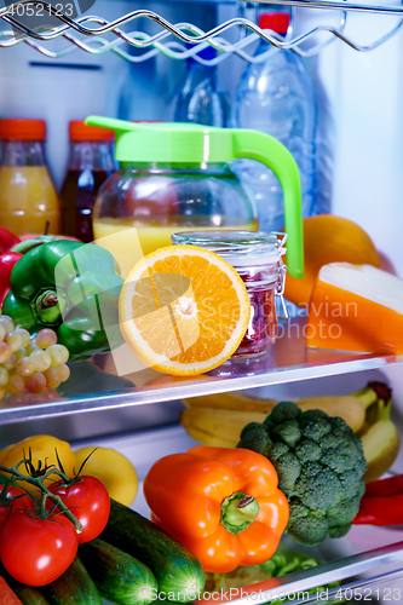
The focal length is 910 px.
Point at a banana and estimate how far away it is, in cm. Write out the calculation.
Position in the image: (263, 407)
Opposite edges: (188, 407), (376, 399)
Apparent size = sqrt((376 - 188)^2 + (407 - 399)^2) = 188 px
Actual size ≈ 16.8 cm
Distance = focal length * actual size / apparent size = 910 * 16.8 / 188 = 81.3 cm
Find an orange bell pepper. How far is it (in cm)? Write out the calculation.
Position in the image: (219, 505)
Opposite edges: (149, 471), (281, 535)
Apparent size = sqrt((281 - 149)^2 + (535 - 471)^2) = 147 px
Actual size ≈ 10.4 cm
Distance = focal length * actual size / apparent size = 910 * 10.4 / 147 = 64.4 cm
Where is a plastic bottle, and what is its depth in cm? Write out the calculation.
Position in the image: (280, 119)
Opposite edges: (277, 12), (282, 228)
Apparent size = sqrt((282 - 277)^2 + (228 - 12)^2) = 216 px
Actual size ≈ 19.1 cm
Distance = focal length * actual size / apparent size = 910 * 19.1 / 216 = 80.5 cm
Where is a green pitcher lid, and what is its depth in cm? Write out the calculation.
Position in the image: (219, 153)
Opposite edges: (91, 116), (299, 201)
Apparent size = sqrt((299 - 91)^2 + (201 - 116)^2) = 225 px
Actual size ≈ 16.3 cm
Distance = focal length * actual size / apparent size = 910 * 16.3 / 225 = 65.9 cm
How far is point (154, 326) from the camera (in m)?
0.58
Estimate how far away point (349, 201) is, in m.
0.79
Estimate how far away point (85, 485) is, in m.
0.61
